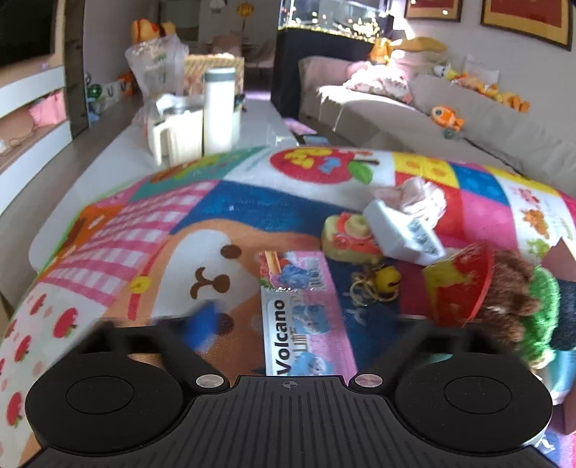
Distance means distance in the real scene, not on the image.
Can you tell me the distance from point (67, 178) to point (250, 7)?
173.29 inches

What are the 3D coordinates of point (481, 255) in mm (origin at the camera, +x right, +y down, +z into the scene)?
(111, 11, 127)

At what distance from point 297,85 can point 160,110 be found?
1.711 meters

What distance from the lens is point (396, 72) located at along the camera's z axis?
155.0 centimetres

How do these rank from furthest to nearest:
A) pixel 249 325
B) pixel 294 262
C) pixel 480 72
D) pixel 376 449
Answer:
pixel 480 72, pixel 294 262, pixel 249 325, pixel 376 449

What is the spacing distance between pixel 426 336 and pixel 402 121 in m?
1.261

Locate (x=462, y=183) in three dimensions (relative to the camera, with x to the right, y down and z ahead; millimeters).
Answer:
(245, -75, 319)

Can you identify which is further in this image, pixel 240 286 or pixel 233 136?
pixel 233 136

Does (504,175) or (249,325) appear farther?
(504,175)

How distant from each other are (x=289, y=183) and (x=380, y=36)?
7.808ft

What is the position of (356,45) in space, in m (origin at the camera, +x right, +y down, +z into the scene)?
(0.542, -1.537, 1.717)

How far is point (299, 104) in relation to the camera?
190.8 centimetres

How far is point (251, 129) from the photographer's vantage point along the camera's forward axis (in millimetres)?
811

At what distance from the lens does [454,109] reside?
1184 mm

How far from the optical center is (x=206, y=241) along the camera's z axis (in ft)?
0.684

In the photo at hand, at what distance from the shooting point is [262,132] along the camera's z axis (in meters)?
0.784

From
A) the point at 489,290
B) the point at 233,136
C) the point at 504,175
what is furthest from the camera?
the point at 233,136

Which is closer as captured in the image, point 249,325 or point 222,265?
point 249,325

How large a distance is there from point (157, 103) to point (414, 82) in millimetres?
1660

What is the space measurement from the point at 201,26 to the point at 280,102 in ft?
11.171

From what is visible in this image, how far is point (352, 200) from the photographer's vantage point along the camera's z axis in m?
0.279

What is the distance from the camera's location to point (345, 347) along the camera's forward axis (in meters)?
0.129

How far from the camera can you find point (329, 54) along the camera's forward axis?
1755mm
